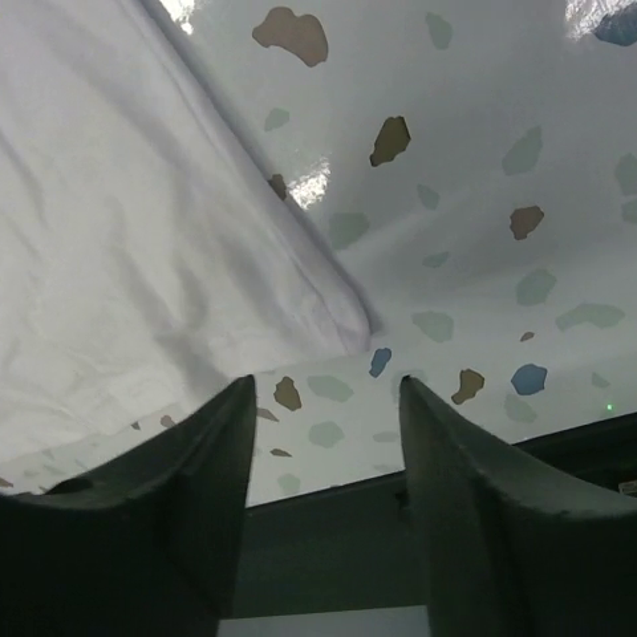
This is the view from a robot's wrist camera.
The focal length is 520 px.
Give the horizontal offset in the image from the fingertips to the white cloth at 104,264.

8.4 cm to the left

Please tell me the depth of the white cloth at 104,264 as seen from the camera.

19.5 cm

